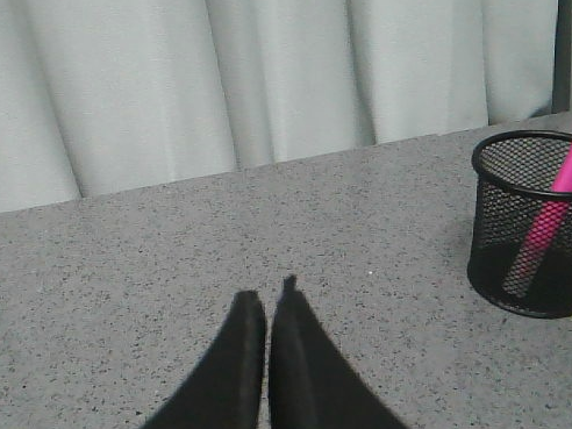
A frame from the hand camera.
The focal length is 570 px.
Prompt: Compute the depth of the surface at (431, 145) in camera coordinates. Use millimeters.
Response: 604

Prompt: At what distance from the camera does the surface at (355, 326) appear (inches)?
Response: 15.5

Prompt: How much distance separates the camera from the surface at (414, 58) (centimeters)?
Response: 57.7

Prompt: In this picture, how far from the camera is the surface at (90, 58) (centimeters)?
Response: 52.6

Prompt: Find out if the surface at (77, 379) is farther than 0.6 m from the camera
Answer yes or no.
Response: No.

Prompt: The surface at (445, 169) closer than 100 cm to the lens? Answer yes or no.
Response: Yes.

